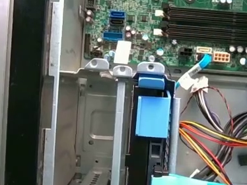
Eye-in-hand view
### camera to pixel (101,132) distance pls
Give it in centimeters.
32.5 cm

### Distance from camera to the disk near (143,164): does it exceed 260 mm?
no

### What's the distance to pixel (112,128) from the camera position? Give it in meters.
0.325 m

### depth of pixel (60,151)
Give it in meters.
0.250 m

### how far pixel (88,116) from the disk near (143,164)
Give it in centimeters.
16.6 cm

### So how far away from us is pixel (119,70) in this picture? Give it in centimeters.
16.5 cm

